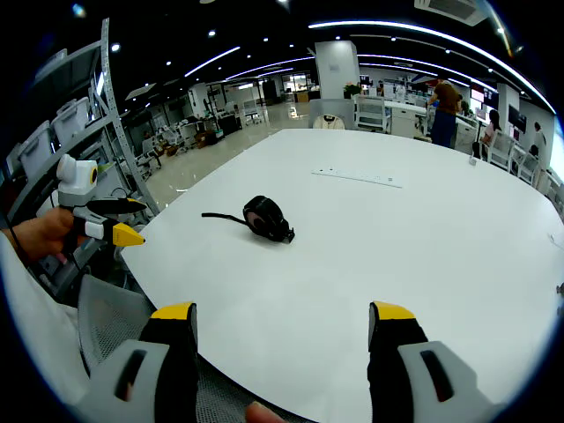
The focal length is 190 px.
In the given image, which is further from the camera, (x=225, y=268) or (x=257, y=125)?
(x=257, y=125)

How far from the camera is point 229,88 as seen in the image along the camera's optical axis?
4799 millimetres

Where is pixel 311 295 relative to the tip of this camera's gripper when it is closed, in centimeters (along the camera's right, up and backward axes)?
(3.8, -6.5, -15.5)

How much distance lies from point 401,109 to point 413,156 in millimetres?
2332

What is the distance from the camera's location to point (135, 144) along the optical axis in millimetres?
3922

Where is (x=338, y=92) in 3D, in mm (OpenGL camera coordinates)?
(1544, 3585, -4352)

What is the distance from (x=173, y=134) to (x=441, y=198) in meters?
5.747

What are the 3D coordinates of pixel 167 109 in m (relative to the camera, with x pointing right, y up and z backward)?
(-3.900, 3.571, -4.514)

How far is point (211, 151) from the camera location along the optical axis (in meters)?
3.758

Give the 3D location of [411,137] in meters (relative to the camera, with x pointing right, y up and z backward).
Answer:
(1.979, 1.239, -2.226)

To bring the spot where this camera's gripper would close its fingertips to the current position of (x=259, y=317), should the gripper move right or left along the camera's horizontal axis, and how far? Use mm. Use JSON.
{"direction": "left", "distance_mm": 45}

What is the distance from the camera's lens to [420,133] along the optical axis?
7.001ft

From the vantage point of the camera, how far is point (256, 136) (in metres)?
3.955

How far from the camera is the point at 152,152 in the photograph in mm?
3552

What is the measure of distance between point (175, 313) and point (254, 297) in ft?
0.724

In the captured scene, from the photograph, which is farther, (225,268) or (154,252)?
(154,252)

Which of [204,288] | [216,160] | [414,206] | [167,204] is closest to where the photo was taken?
[204,288]

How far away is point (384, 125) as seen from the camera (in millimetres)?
2222

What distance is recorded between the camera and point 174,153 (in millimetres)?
4387

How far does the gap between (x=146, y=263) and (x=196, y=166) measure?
10.614 feet

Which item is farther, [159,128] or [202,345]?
[159,128]

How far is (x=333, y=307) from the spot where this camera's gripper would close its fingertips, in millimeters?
169

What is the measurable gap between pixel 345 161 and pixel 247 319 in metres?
0.592

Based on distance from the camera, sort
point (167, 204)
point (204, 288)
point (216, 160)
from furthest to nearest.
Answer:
point (216, 160) → point (167, 204) → point (204, 288)

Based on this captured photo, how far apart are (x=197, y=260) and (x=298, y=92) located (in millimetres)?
6169

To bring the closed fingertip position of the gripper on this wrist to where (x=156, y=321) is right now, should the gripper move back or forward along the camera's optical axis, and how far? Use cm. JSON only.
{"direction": "back", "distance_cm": 5.1}

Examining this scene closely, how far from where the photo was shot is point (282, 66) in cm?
455.3
